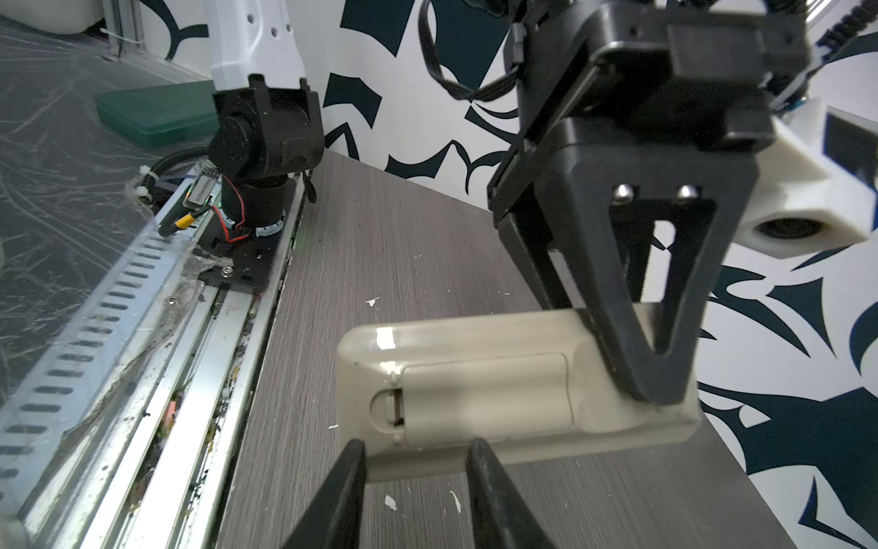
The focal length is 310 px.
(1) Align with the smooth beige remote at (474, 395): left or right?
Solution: Right
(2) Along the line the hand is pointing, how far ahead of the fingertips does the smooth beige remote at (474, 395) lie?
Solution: 1.0 cm
